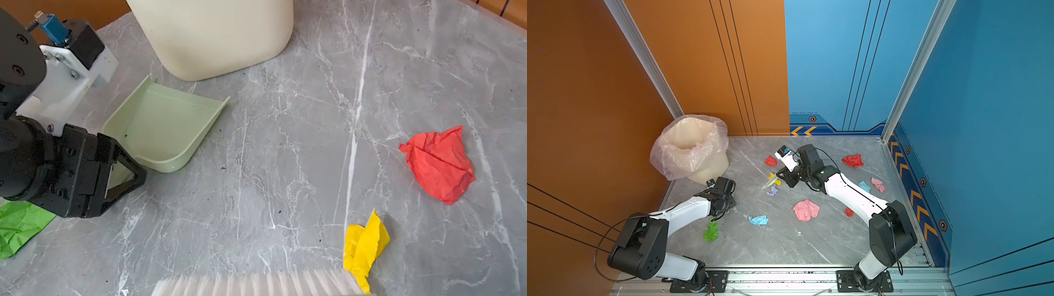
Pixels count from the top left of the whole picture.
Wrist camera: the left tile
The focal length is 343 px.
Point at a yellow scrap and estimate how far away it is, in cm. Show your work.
Location: (364, 247)
Edges: (345, 242), (380, 255)
Size in pixels = sqrt((380 - 345)^2 + (255 - 242)^2) = 37 px
True size ≈ 3.2 cm
Depth = focal length * true size / size in pixels = 343 * 3.2 / 37 = 29.7 cm
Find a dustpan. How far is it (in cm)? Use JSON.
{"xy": [161, 126], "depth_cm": 42.1}
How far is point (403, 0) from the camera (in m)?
0.455
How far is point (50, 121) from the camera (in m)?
0.273
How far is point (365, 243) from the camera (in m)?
0.292
